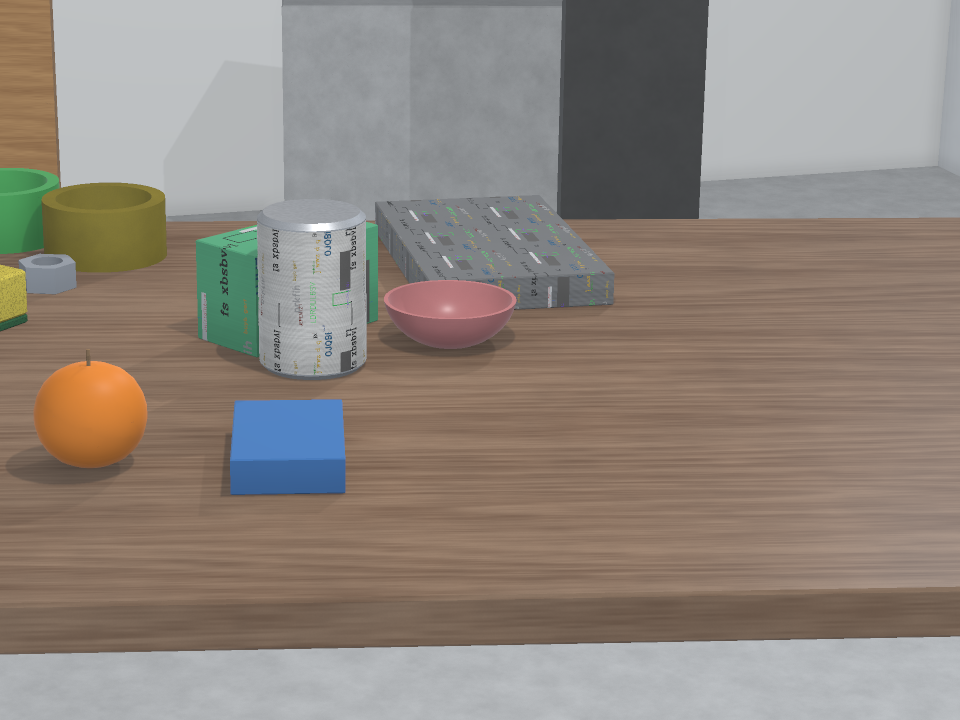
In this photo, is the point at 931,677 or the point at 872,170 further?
the point at 872,170

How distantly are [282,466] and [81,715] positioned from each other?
175.6cm

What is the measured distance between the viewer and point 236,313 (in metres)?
1.586

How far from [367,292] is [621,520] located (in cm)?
40.2

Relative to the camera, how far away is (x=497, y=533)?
4.242 ft

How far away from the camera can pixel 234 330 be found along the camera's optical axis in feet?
5.223

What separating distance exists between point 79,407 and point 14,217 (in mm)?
509

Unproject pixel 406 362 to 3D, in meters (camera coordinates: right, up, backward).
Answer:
(-0.051, -0.002, -1.578)

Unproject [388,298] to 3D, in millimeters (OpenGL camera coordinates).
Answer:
(-66, 44, -1620)

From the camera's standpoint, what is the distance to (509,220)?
1842 mm

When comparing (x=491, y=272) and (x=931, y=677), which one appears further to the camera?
(x=931, y=677)

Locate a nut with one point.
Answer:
[49, 273]

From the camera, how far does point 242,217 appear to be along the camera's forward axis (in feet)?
17.677

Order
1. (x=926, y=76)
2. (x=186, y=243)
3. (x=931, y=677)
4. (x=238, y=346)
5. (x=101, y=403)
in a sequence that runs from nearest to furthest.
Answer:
(x=101, y=403) < (x=238, y=346) < (x=186, y=243) < (x=931, y=677) < (x=926, y=76)

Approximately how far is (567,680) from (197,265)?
5.331 ft

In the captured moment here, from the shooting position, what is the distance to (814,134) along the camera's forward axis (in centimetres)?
584.3

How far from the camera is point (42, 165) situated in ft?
14.372

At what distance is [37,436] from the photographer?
143.0cm
